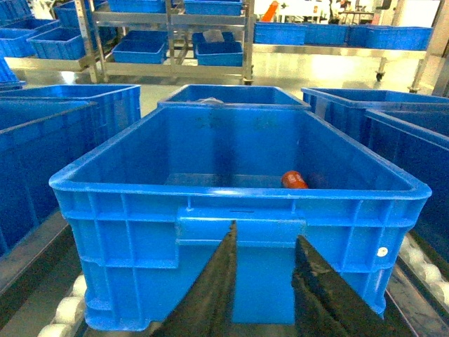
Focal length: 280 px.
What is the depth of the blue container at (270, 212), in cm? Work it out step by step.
Real size ≈ 29.6 cm
Edge pixels: (68, 221), (421, 206)
Size in pixels = √((421 - 68)² + (221 - 206)²) = 353 px
Depth = focal length · real size / size in pixels = 280 · 29.6 / 353 = 23.5 cm
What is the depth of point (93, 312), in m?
0.28
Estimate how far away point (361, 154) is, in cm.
33.5
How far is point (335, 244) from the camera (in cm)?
24.8
